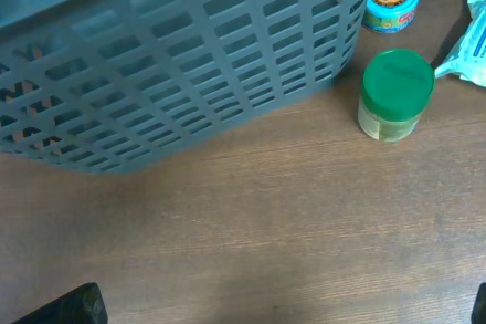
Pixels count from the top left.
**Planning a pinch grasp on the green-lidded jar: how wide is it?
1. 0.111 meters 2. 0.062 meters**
2

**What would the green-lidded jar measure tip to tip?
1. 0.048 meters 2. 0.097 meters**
2

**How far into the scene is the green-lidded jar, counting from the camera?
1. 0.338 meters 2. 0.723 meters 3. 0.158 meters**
1

